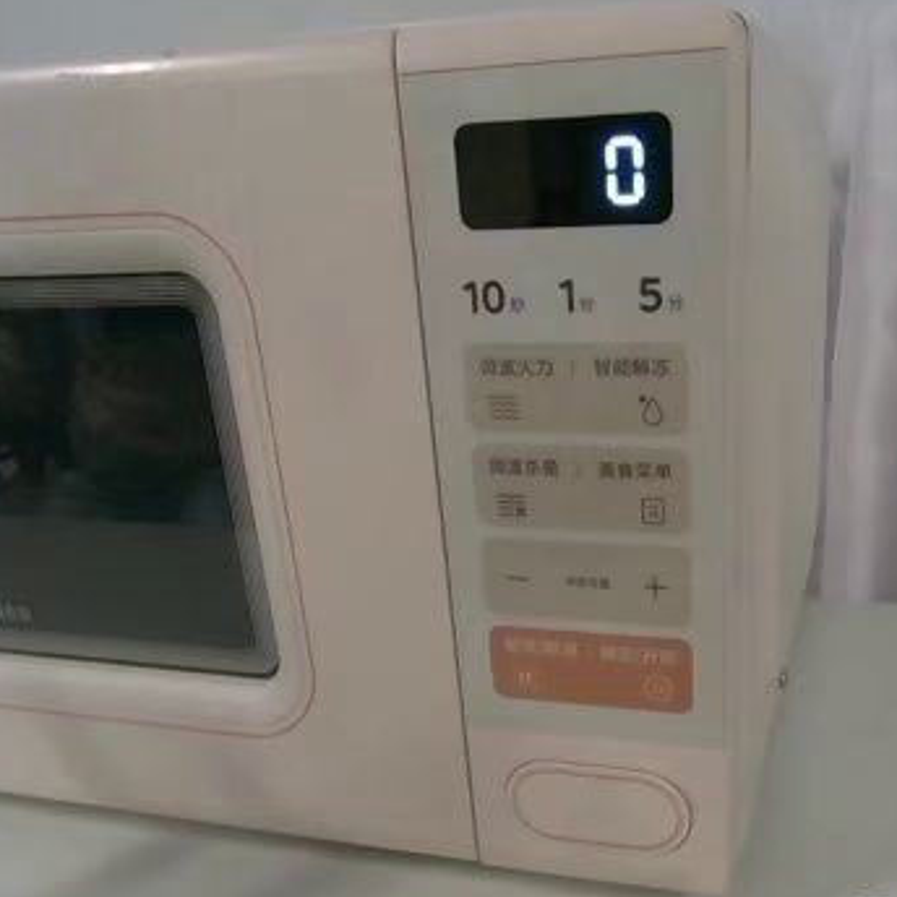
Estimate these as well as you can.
physical length of the button at 588,804 = 55 mm
